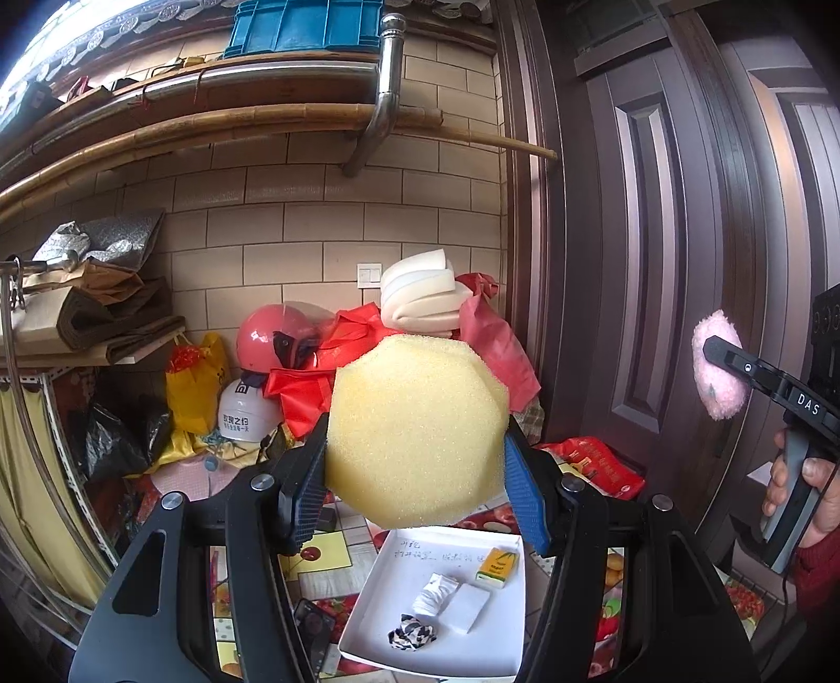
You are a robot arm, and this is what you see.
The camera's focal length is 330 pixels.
The yellow sponge near 418,416 needs to end up where the white tray near 412,556 is; how far left/right, up/down and forward/back should it go by the camera's axes? 4 millimetres left, then 376 millimetres down, then 420 millimetres forward
Is the yellow sponge too wide for the fingers, given they open to 26 millimetres? Return a boolean. true
